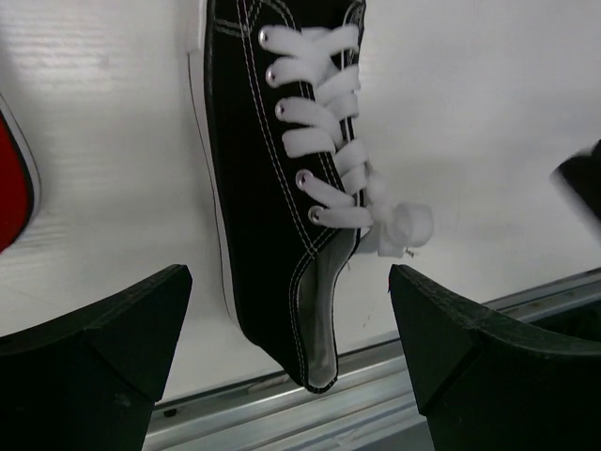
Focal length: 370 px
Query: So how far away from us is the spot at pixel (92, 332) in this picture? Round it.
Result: 8 cm from the camera.
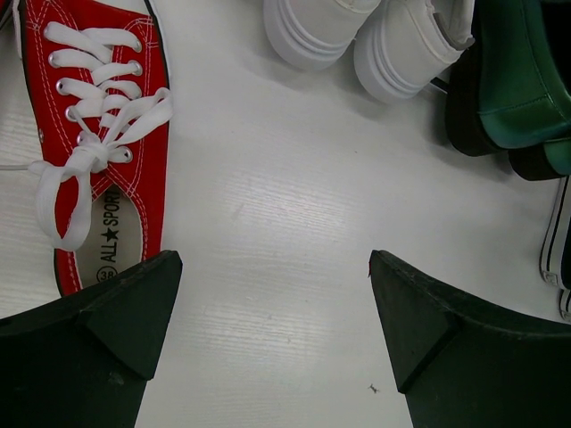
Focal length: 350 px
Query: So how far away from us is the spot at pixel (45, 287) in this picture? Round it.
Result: 24 cm from the camera.
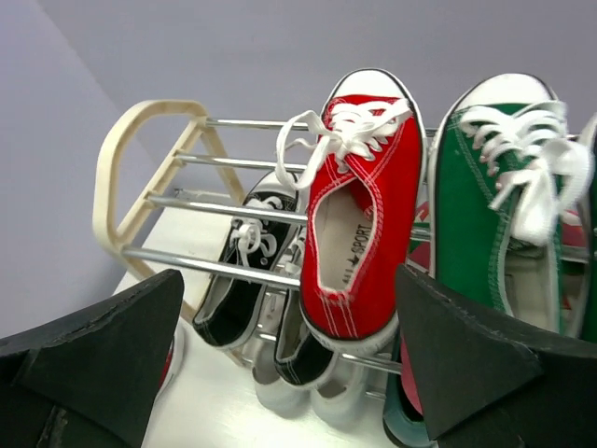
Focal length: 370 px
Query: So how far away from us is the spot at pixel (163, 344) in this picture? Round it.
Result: 13 cm from the camera.
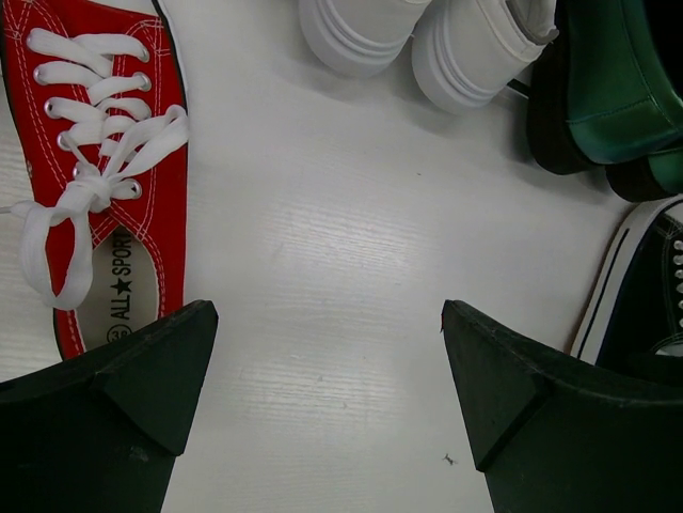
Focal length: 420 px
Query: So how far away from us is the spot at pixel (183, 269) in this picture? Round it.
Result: 23 cm from the camera.
